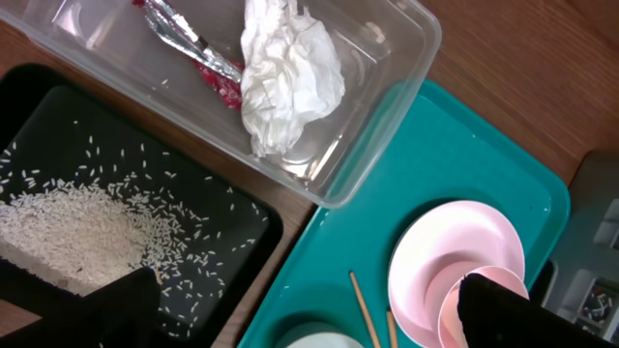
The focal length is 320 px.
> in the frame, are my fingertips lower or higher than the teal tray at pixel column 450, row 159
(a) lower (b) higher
(a)
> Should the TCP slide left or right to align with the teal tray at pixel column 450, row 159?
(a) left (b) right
(b)
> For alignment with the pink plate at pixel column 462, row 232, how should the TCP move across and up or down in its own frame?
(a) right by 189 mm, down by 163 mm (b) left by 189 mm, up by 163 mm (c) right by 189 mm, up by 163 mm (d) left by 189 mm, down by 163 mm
(a)
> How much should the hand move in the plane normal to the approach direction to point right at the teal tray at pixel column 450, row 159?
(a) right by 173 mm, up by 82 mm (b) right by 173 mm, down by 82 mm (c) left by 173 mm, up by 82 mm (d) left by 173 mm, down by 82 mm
(b)
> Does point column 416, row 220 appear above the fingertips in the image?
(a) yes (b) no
(a)
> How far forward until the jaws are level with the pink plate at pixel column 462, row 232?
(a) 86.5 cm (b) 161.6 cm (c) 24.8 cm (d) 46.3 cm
(c)
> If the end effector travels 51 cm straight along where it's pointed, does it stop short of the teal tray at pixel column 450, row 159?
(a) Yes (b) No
(b)
